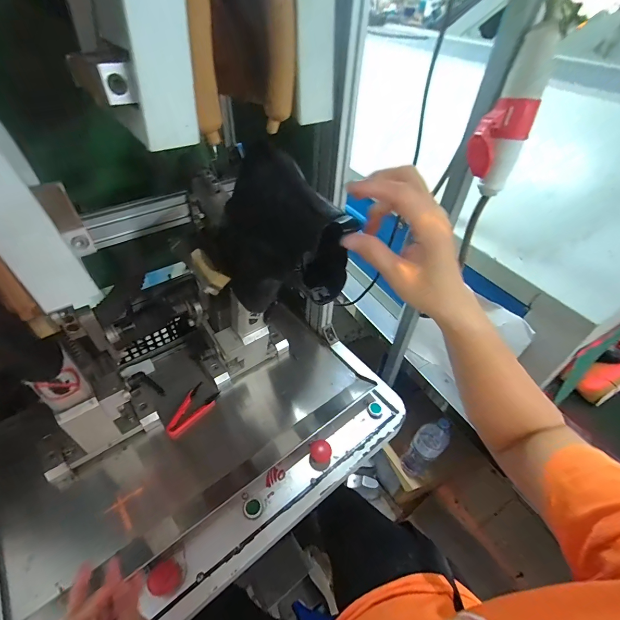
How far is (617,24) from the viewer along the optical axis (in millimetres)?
1573

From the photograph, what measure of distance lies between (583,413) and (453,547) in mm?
717

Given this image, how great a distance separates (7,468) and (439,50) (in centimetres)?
109.1

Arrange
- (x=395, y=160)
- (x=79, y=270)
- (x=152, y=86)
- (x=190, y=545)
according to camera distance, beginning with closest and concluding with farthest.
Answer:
(x=152, y=86) < (x=79, y=270) < (x=190, y=545) < (x=395, y=160)

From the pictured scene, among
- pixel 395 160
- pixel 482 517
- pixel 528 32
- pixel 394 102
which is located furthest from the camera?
pixel 482 517

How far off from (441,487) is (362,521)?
0.844m

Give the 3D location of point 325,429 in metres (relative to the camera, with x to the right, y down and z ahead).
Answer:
(0.031, 0.230, 0.641)

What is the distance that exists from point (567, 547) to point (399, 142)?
727mm

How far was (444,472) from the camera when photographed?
137.5 cm

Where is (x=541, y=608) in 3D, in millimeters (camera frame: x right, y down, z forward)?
(164, 213, 236)

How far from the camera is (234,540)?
20.25 inches

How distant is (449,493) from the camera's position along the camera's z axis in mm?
1365

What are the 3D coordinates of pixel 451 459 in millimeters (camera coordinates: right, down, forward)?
(577, 611, 1350)

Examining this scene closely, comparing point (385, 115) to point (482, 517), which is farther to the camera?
point (482, 517)

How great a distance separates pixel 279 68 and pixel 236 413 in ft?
2.240

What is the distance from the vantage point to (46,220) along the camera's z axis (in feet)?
0.888

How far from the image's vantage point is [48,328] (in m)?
0.387

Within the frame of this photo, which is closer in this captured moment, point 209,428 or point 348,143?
point 348,143

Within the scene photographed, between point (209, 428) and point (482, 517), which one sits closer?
point (209, 428)

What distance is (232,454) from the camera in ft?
2.972

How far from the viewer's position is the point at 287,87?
335mm

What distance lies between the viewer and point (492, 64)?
454 mm

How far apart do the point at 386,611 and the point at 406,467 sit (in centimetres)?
79.9
